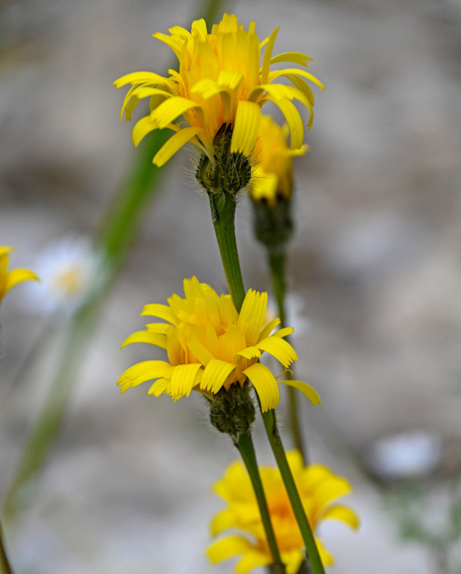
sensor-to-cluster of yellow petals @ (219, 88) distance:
13.5 cm
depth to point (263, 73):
14.1 cm
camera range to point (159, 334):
14.9 cm
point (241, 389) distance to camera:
14.8 cm
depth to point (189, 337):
14.4 cm
